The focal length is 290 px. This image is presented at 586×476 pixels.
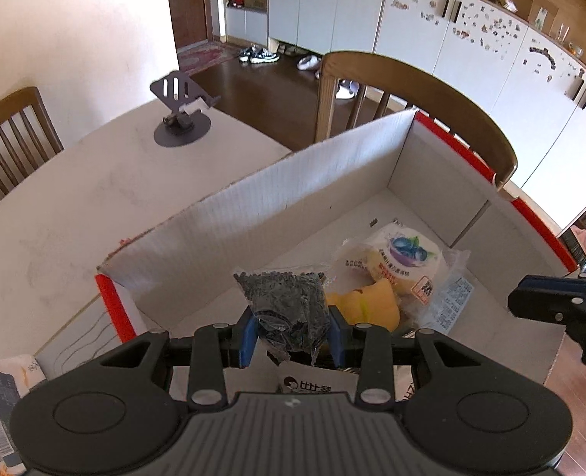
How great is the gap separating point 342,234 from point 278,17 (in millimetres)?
2335

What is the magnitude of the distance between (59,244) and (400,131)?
0.386m

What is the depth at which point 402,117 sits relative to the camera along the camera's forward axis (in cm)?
22.4

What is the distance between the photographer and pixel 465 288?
218 mm

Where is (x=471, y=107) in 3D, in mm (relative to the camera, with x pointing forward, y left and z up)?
(420, -331, 244)

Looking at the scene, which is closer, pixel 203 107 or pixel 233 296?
pixel 233 296

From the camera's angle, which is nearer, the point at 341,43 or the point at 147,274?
the point at 147,274

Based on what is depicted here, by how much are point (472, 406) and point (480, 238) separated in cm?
23.5

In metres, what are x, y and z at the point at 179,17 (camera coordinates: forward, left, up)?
(1.969, 1.069, 2.092)

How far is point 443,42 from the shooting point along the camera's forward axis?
1.166 m

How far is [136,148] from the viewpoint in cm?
34.2

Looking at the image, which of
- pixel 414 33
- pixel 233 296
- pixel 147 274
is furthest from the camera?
pixel 414 33

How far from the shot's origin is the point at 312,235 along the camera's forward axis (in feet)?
0.908

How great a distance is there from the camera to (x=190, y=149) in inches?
13.47

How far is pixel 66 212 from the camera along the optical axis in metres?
0.280

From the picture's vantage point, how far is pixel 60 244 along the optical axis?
25.6 centimetres

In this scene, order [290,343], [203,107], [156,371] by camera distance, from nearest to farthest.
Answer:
[156,371]
[290,343]
[203,107]

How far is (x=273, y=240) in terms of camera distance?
9.29 inches

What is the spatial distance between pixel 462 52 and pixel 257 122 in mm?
1280

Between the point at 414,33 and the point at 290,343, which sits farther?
the point at 414,33

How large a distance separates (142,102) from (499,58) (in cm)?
173.3

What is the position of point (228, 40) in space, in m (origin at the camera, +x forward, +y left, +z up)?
(2.335, 0.636, 1.978)

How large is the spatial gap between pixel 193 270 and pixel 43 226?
26.8 centimetres
